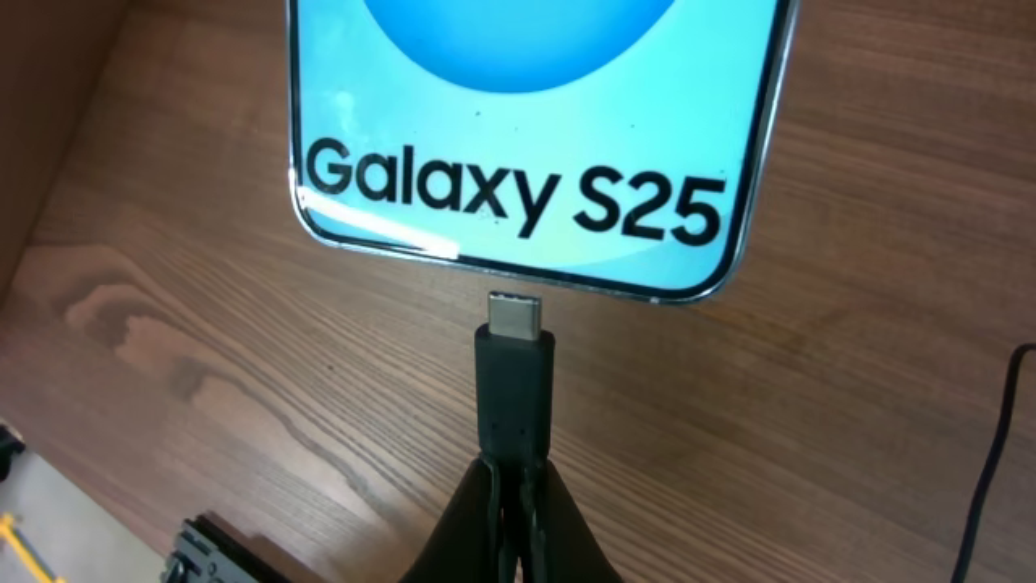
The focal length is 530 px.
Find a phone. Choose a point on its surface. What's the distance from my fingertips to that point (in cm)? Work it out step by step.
Where the fingertips would meet: pixel (511, 483), depth: about 9.5 cm
Phone: pixel (530, 135), depth: about 7.3 cm
Ahead = object depth - fingertip depth = 7.3 - 9.5 = -2.2 cm
Right of the fingertips: about 0.3 cm
Down from the fingertips: about -5.6 cm
Total distance = sqrt(ahead^2 + right^2 + down^2) = sqrt((-2.2)^2 + 0.3^2 + (-5.6)^2) = 6.0 cm
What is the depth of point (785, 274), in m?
0.372
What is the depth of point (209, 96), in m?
0.572
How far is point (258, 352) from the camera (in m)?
0.503
